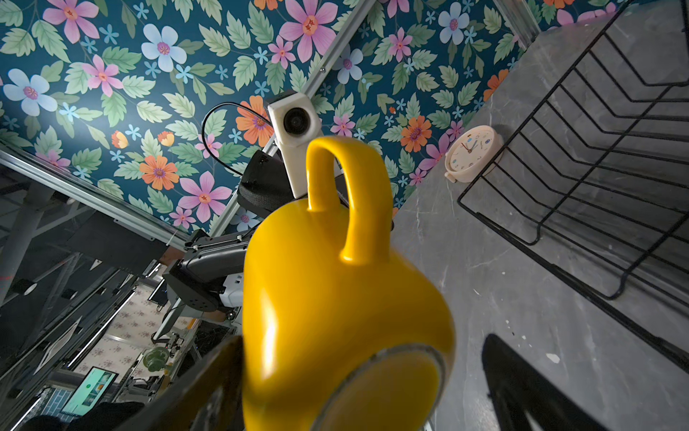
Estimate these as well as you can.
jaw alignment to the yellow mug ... 0.2 centimeters to the left, 2.6 centimeters up
